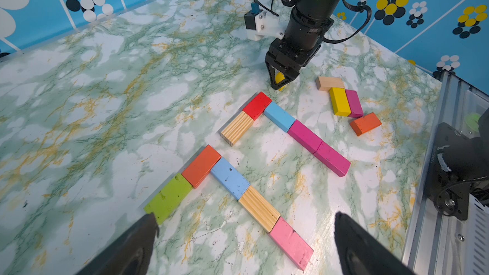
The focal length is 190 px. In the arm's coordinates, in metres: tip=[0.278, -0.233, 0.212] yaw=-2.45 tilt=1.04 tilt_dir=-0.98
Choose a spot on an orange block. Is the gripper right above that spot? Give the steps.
Orange block: pixel (198, 169)
Where the gripper would land: (219, 237)
Error right in the picture ≈ -0.037 m
Error up in the picture ≈ 0.084 m
Picture right, in the arm's axes = (cos(yaw), sin(yaw)) = (cos(-2.45), sin(-2.45)) = (-0.770, -0.638)
Picture up, in the arm's axes = (-sin(yaw), cos(yaw)) = (0.638, -0.770)
Move = error right · picture right + error up · picture up = -0.037 · (-0.770, -0.638) + 0.084 · (0.638, -0.770) = (0.082, -0.041) m
Goal = tip + move = (0.278, -0.233) + (0.082, -0.041) = (0.360, -0.274) m
Length of the move = √(0.082² + (-0.041)²) = 0.092 m
Lined up (within 0.02 m)? 0.092 ≥ 0.02, so no
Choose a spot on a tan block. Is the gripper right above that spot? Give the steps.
Tan block: pixel (263, 212)
Where the gripper would land: (219, 237)
Error right in the picture ≈ 0.063 m
Error up in the picture ≈ 0.029 m
Picture right, in the arm's axes = (cos(yaw), sin(yaw)) = (cos(-2.45), sin(-2.45)) = (-0.770, -0.638)
Picture up, in the arm's axes = (-sin(yaw), cos(yaw)) = (0.638, -0.770)
Move = error right · picture right + error up · picture up = 0.063 · (-0.770, -0.638) + 0.029 · (0.638, -0.770) = (-0.030, -0.063) m
Goal = tip + move = (0.278, -0.233) + (-0.030, -0.063) = (0.248, -0.296) m
Length of the move = √((-0.030)² + (-0.063)²) = 0.070 m
Lined up (within 0.02 m)? 0.070 ≥ 0.02, so no
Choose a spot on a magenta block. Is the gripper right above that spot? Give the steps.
Magenta block: pixel (303, 135)
Where the gripper would land: (219, 237)
Error right in the picture ≈ 0.147 m
Error up in the picture ≈ 0.152 m
Picture right, in the arm's axes = (cos(yaw), sin(yaw)) = (cos(-2.45), sin(-2.45)) = (-0.770, -0.638)
Picture up, in the arm's axes = (-sin(yaw), cos(yaw)) = (0.638, -0.770)
Move = error right · picture right + error up · picture up = 0.147 · (-0.770, -0.638) + 0.152 · (0.638, -0.770) = (-0.016, -0.211) m
Goal = tip + move = (0.278, -0.233) + (-0.016, -0.211) = (0.262, -0.444) m
Length of the move = √((-0.016)² + (-0.211)²) = 0.212 m
Lined up (within 0.02 m)? 0.212 ≥ 0.02, so no
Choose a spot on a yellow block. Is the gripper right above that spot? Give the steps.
Yellow block: pixel (338, 96)
Where the gripper would land: (219, 237)
Error right in the picture ≈ 0.245 m
Error up in the picture ≈ 0.247 m
Picture right, in the arm's axes = (cos(yaw), sin(yaw)) = (cos(-2.45), sin(-2.45)) = (-0.770, -0.638)
Picture up, in the arm's axes = (-sin(yaw), cos(yaw)) = (0.638, -0.770)
Move = error right · picture right + error up · picture up = 0.245 · (-0.770, -0.638) + 0.247 · (0.638, -0.770) = (-0.031, -0.347) m
Goal = tip + move = (0.278, -0.233) + (-0.031, -0.347) = (0.247, -0.580) m
Length of the move = √((-0.031)² + (-0.347)²) = 0.348 m
Lined up (within 0.02 m)? 0.348 ≥ 0.02, so no
